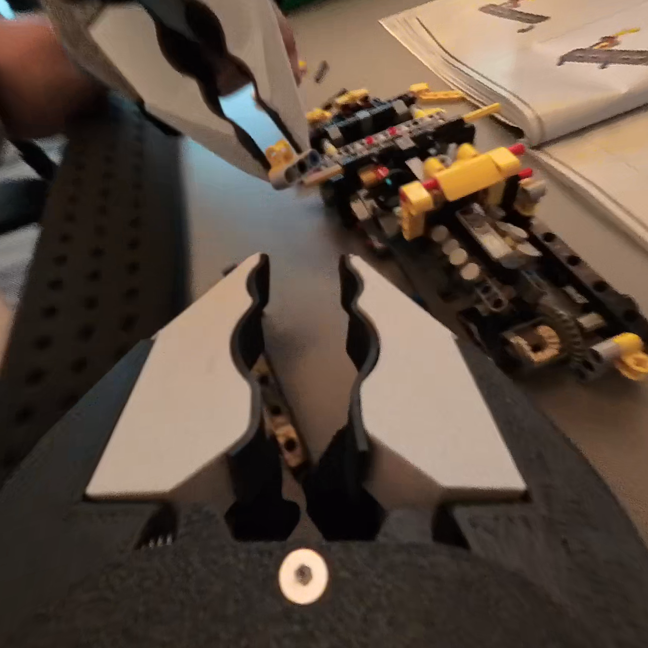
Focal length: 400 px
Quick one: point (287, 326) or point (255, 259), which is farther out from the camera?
point (287, 326)
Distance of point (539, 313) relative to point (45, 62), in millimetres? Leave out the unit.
407
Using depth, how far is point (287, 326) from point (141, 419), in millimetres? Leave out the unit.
149
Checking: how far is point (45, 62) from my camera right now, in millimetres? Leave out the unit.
308
